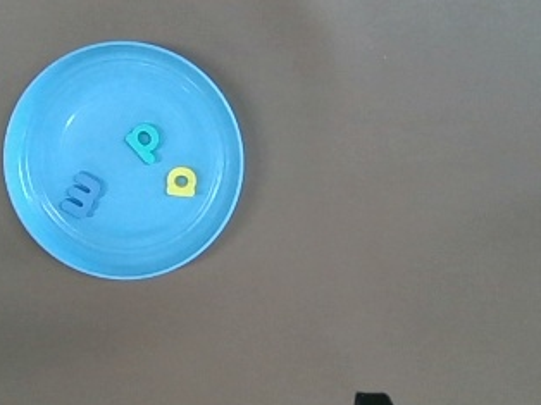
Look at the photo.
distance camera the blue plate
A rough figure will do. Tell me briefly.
57 centimetres, roughly.
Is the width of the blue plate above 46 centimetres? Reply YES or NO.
NO.
